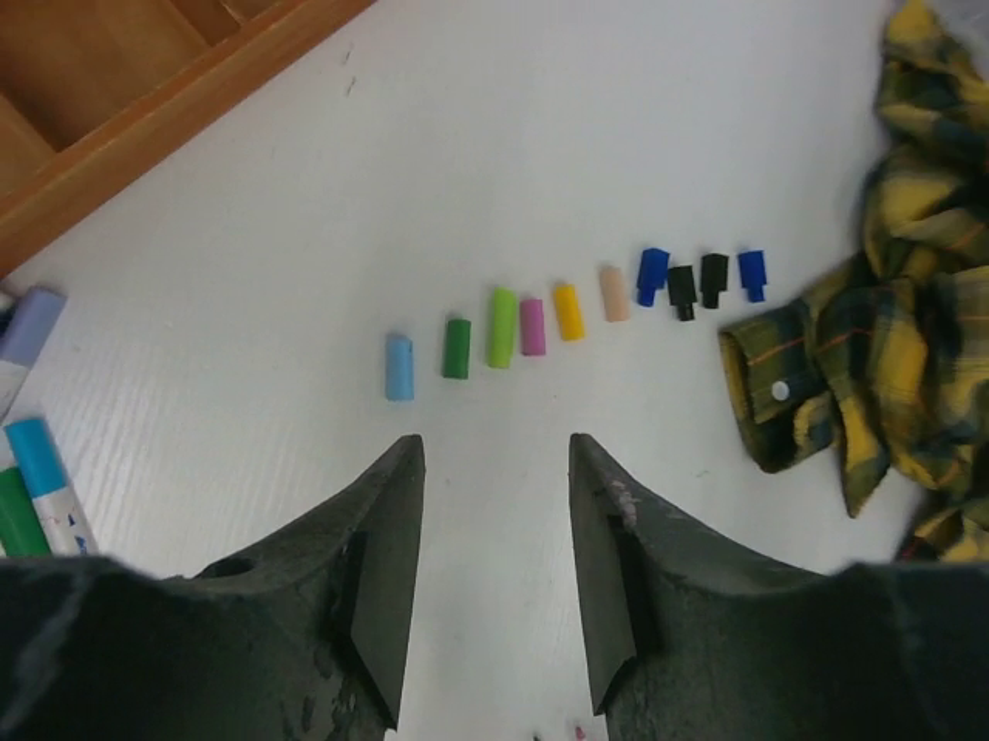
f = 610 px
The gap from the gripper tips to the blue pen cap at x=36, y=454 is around 19.9 cm.
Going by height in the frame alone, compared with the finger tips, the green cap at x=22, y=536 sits lower.
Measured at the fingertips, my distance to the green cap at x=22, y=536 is 20.6 cm.
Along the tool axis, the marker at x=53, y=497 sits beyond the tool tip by 3.1 cm.
